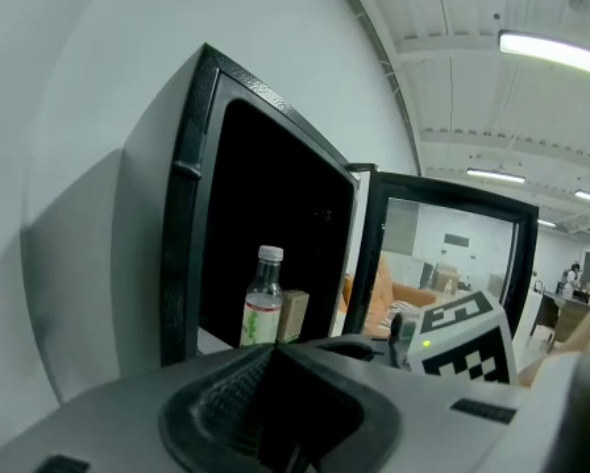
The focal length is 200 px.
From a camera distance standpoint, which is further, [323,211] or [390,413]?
[323,211]

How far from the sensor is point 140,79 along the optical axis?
0.976 feet

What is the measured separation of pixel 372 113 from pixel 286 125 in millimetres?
1665

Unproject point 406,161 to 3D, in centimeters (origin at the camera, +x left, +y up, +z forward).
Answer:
(-180.1, 120.9, 295.6)

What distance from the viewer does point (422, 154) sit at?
3533mm

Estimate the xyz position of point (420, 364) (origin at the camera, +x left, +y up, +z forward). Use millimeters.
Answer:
(-79, -76, 99)

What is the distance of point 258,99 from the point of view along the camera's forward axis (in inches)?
6.78

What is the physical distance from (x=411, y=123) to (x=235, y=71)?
3.41 m

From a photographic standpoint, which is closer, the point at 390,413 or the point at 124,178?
the point at 390,413

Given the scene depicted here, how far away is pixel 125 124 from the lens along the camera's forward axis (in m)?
0.30

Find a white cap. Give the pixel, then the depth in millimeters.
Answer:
(270, 253), 316 millimeters

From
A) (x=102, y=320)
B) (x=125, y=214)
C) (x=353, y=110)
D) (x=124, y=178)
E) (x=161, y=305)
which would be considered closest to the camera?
(x=161, y=305)

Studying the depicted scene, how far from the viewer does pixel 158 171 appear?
135mm

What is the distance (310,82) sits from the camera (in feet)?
2.59

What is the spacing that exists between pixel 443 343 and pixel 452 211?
0.37 meters

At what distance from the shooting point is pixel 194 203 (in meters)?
0.14

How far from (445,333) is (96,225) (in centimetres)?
53.8

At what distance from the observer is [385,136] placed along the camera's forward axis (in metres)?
1.83
